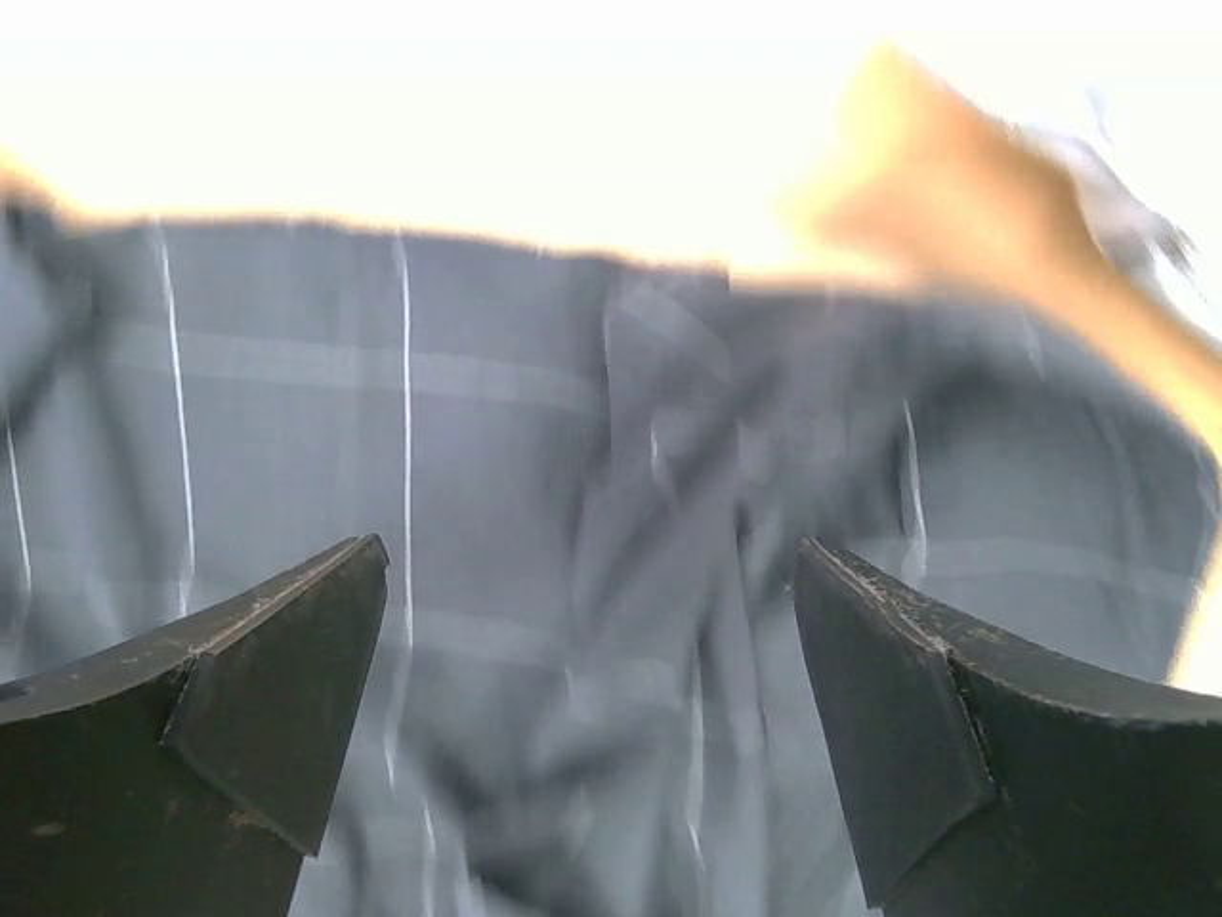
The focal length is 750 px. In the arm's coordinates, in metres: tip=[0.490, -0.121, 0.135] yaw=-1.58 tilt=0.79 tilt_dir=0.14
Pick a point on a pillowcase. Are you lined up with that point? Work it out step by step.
Pillowcase: at (480, 440)
Going straight down, the gripper lands at: (632, 497)
Error right in the image ≈ -0.057 m
Error up in the image ≈ 0.013 m
Image right, in the arm's axes = (cos(yaw), sin(yaw)) = (cos(-1.58), sin(-1.58)) = (-0.009, -1.000)
Image up, in the arm's axes = (-sin(yaw), cos(yaw)) = (1.000, -0.009)
Move = error right × image right + error up × image up = -0.057 × (-0.009, -1.000) + 0.013 × (1.000, -0.009) = (0.014, 0.057) m
Goal = tip + move = (0.490, -0.121) + (0.014, 0.057) = (0.504, -0.064) m
Distance to move = √(0.014² + 0.057²) = 0.059 m
Lined up (within 0.02 m)? 0.059 ≥ 0.02, so no
